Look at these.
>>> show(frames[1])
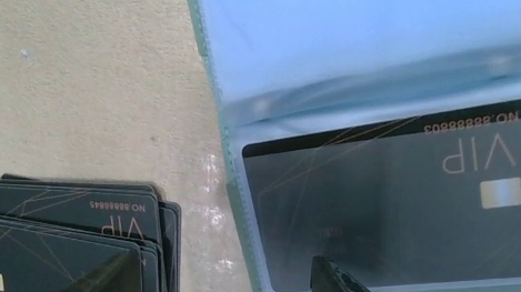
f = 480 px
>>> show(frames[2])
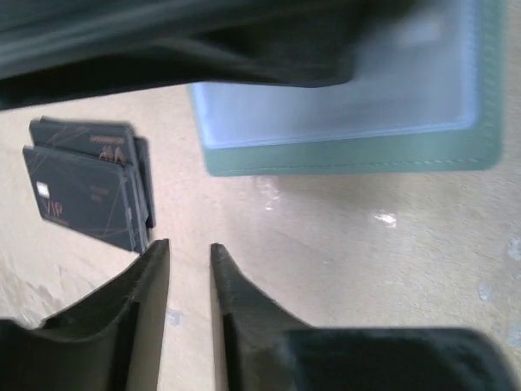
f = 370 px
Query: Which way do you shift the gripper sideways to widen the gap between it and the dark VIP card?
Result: Right.
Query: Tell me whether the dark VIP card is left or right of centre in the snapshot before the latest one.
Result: Right.
